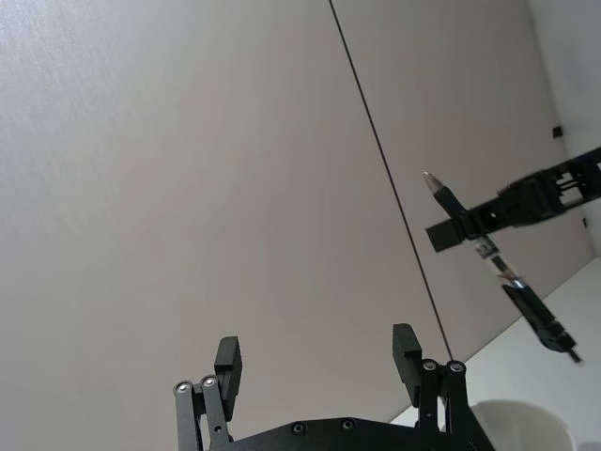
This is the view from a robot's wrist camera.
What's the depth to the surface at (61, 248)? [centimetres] 33.2cm
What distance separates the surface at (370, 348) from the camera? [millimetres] 466mm
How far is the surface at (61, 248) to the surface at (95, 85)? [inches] 6.2in
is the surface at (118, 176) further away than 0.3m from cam Yes
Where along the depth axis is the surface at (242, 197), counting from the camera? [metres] 0.409m
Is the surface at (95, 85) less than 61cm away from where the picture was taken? Yes
